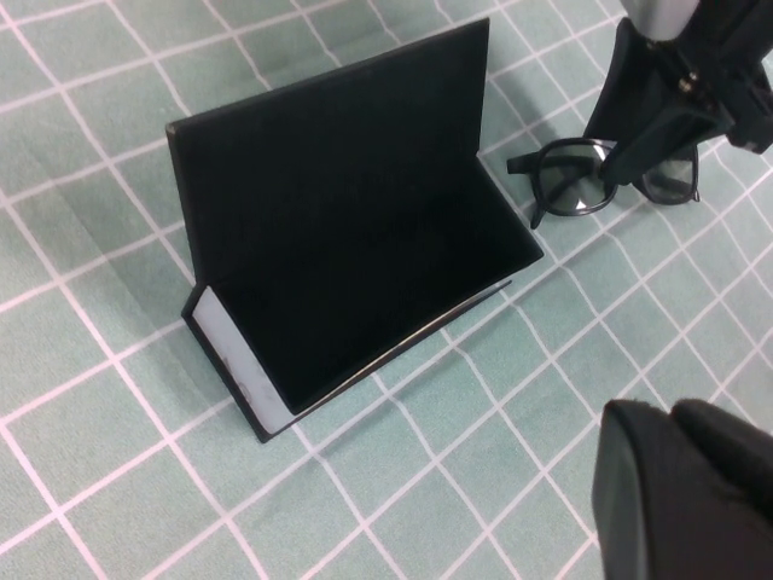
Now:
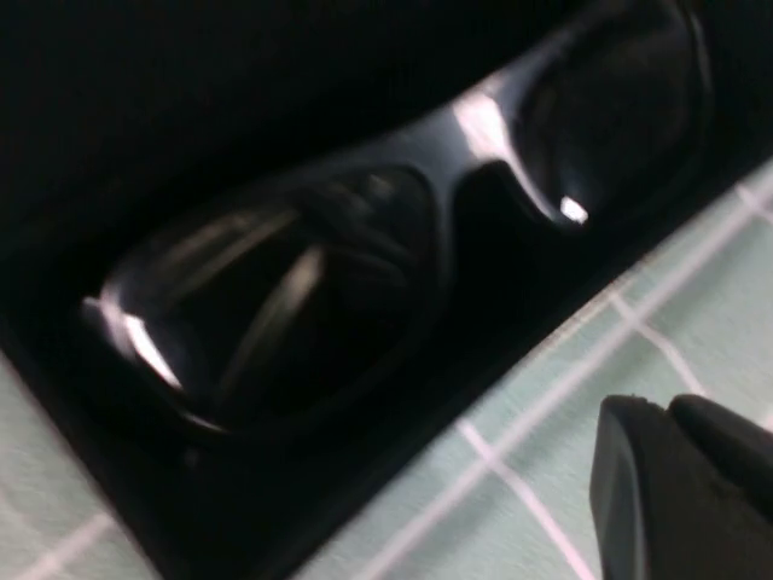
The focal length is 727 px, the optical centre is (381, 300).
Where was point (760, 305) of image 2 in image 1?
[509, 344]
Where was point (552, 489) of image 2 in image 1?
[413, 410]
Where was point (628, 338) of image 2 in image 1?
[450, 352]
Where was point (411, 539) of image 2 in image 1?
[353, 423]
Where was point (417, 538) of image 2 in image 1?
[356, 422]
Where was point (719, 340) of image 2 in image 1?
[489, 357]
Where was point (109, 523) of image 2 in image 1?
[231, 401]
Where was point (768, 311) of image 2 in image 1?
[512, 347]
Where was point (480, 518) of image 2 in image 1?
[382, 418]
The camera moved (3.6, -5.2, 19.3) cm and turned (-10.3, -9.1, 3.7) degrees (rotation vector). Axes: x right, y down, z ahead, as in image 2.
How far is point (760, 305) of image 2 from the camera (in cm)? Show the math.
Same point in image 1: (509, 344)
Lens distortion: small
Without the rotation = (509, 344) rotated by (10.3, 9.1, -3.7) degrees = (632, 199)
Disparity in x = 632 - 760 = -128 px
Pixels from centre = 632 - 381 = 251 px
Depth = (focal length * move right - pixels from centre * move ahead) / disparity = (727 * 3.6 - 251 * 19.3) / (-128) = (2617.2 - 4844.3) / (-128) = -2227.1 / (-128) = 17.4 cm
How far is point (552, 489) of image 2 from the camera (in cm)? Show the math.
Same point in image 1: (413, 410)
Lens distortion: small
Without the rotation = (413, 410) rotated by (10.3, 9.1, -3.7) degrees = (533, 273)
Disparity in y = 273 - 489 = -216 px
Pixels from centre = 273 - 300 = -27 px
Depth = (focal length * move down - pixels from centre * move ahead) / disparity = (727 * (-5.2) - (-27) * 19.3) / (-216) = (-3780.4 - (-521.1)) / (-216) = -3259.3 / (-216) = 15.1 cm
